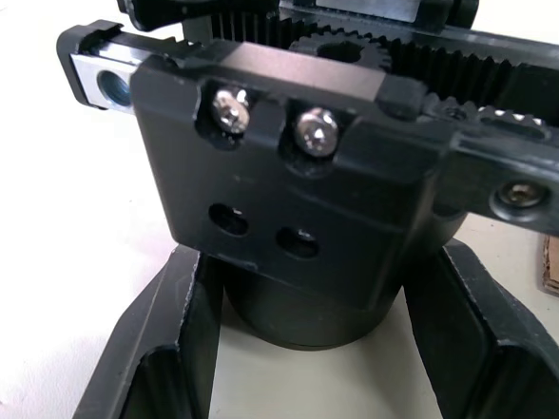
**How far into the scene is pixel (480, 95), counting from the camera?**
6.4 cm

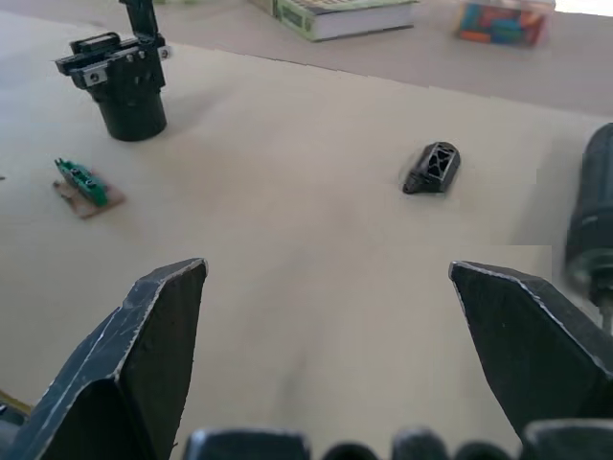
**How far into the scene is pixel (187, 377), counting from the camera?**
8.6 cm

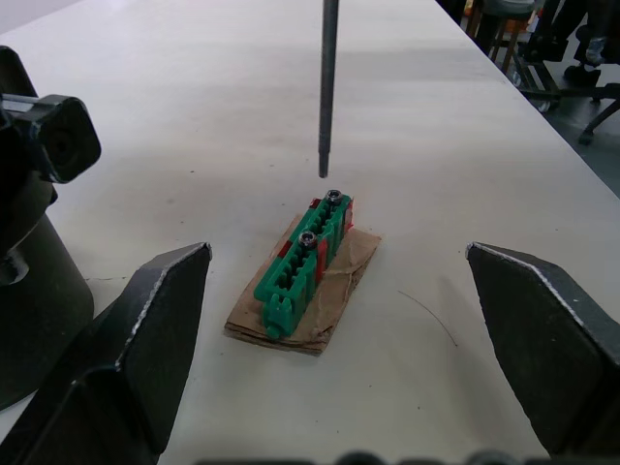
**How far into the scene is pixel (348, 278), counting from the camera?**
11.5 cm

